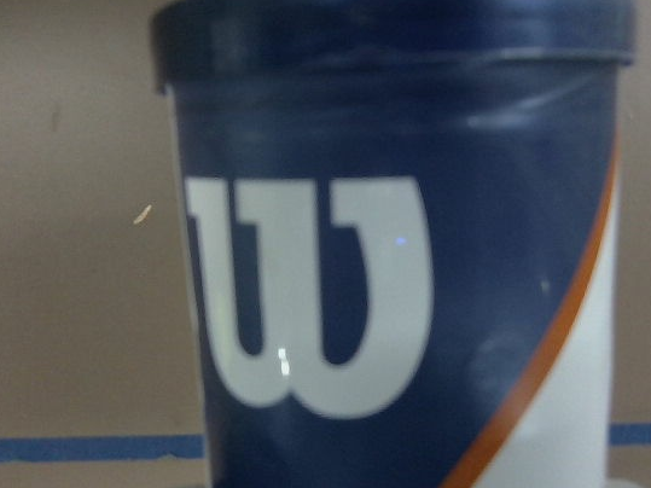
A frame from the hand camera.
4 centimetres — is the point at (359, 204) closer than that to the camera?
no
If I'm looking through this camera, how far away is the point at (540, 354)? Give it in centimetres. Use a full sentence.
Looking through the camera, the point at (540, 354) is about 9 centimetres away.
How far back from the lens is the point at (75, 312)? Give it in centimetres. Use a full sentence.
In this image, the depth of the point at (75, 312) is roughly 21 centimetres.
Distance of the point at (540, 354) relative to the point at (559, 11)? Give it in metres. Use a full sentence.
The direct distance between the point at (559, 11) and the point at (540, 354) works out to 0.05 metres.
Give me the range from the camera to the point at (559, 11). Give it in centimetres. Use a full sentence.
Along the camera's viewing axis, the point at (559, 11) is 7 centimetres out.
